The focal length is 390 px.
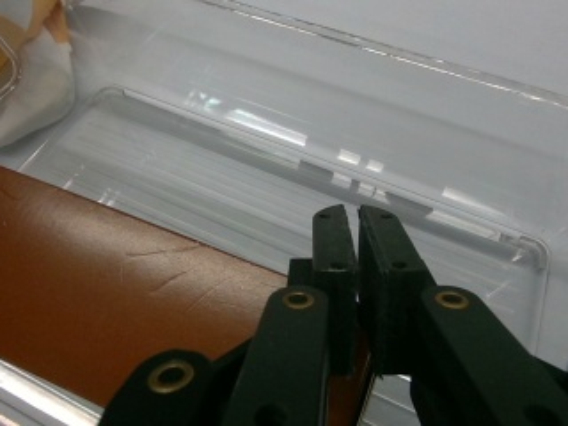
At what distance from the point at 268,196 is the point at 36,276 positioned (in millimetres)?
110

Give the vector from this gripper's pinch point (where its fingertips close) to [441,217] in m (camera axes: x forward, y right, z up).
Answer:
(0.067, 0.056, 0.006)

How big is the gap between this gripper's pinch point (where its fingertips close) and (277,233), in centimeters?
7.2

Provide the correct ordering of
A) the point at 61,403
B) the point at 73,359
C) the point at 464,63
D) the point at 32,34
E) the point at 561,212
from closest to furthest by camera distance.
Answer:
1. the point at 73,359
2. the point at 61,403
3. the point at 561,212
4. the point at 32,34
5. the point at 464,63

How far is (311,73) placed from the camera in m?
0.228

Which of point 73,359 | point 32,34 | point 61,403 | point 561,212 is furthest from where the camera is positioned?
point 32,34

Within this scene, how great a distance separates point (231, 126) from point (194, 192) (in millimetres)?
44

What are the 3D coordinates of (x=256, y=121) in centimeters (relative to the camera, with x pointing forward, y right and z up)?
(21.3, -1.5, 5.0)

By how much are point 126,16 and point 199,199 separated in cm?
15.4

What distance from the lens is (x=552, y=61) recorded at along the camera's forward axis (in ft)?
0.733

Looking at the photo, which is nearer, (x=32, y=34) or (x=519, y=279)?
(x=519, y=279)

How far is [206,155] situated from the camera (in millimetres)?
204

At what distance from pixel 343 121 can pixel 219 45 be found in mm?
97

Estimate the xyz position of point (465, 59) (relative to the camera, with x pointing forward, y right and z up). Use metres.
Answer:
(0.227, 0.112, 0.095)

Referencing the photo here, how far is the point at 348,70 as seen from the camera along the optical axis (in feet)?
0.749

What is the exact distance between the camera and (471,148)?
0.196 meters

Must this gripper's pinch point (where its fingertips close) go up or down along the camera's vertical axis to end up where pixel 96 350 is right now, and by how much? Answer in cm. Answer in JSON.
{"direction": "down", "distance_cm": 2.1}

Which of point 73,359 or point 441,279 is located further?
point 441,279

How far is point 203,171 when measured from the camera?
0.653 feet

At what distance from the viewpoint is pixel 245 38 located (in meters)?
0.246

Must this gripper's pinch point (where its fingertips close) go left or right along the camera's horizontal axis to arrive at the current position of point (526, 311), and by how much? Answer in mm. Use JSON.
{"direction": "right", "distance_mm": 84}

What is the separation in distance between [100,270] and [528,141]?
0.685 ft

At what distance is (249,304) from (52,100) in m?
0.182

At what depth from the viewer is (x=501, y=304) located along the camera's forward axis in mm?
157

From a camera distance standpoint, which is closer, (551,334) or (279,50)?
(551,334)

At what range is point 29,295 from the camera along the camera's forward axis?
0.094 meters

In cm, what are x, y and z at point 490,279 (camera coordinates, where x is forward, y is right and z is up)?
(16.3, 9.2, -3.0)
